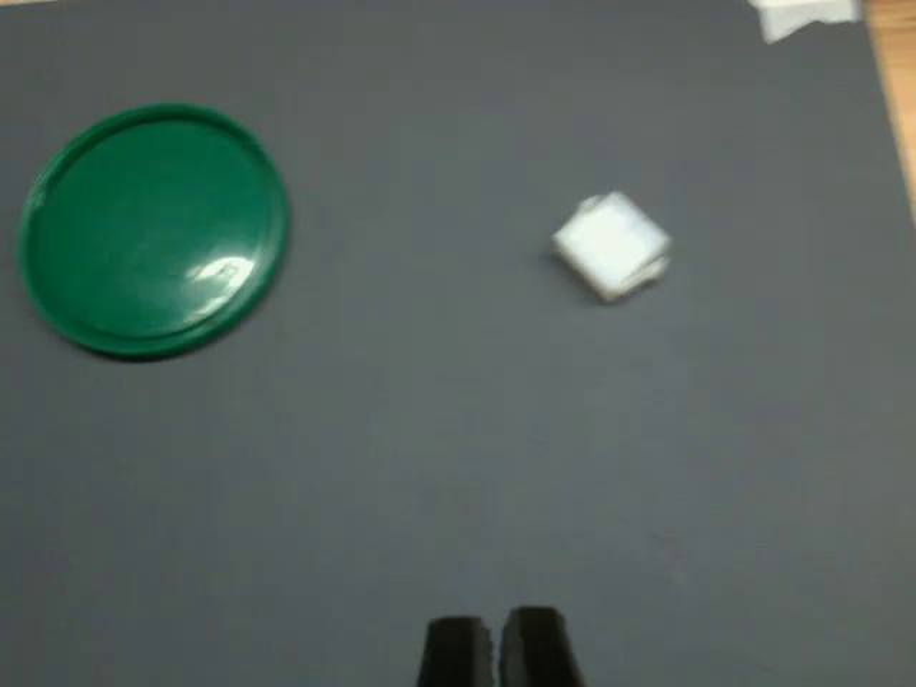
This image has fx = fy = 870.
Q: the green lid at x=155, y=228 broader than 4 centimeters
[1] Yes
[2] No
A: [1] Yes
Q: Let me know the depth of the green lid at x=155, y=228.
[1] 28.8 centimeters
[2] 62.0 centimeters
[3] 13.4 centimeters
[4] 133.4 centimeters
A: [1] 28.8 centimeters
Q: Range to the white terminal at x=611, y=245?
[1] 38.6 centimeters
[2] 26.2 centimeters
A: [2] 26.2 centimeters
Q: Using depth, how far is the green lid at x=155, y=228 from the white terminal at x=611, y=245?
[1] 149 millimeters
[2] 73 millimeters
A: [1] 149 millimeters
